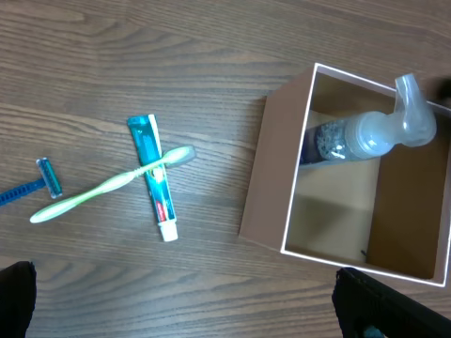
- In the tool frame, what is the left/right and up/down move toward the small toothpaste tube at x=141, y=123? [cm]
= left by 5.2, down by 3.5
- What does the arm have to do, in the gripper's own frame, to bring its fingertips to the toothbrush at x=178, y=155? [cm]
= left by 0.9, down by 6.4, forward by 24.4
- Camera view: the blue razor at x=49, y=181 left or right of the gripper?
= left
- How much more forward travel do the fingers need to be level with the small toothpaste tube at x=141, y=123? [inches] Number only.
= 10.6
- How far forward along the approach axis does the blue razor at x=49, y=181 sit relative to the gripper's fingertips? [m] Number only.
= 0.210
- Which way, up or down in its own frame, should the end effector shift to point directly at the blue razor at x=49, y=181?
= down
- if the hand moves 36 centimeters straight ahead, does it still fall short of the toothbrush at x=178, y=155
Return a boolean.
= False
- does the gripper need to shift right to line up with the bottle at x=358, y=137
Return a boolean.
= True
